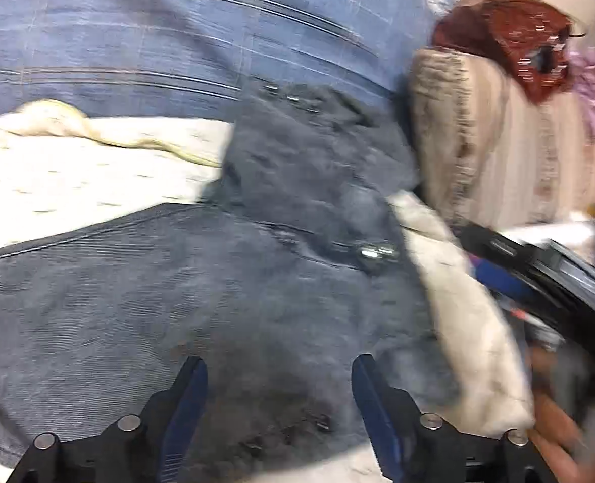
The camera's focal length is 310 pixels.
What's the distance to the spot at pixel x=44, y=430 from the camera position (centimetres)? Roughly 9 centimetres
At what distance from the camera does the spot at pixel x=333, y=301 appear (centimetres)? Roughly 25 centimetres
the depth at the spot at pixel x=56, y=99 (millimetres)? Roughly 275 millimetres
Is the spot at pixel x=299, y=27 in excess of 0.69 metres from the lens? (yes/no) No
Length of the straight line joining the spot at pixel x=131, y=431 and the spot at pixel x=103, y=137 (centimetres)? Roughly 35 centimetres
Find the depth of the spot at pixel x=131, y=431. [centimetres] Roughly 6 centimetres
